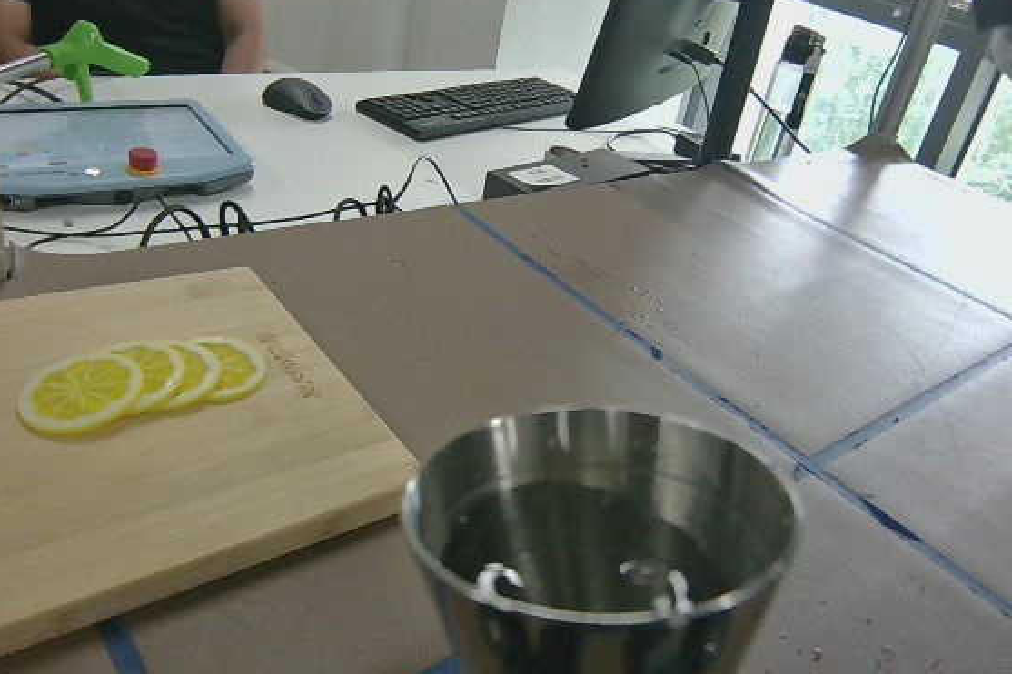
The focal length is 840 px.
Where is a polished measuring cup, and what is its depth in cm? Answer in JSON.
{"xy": [600, 560], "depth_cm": 16.9}
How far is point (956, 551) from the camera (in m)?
0.493
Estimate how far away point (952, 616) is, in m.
0.445
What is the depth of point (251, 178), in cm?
98.1
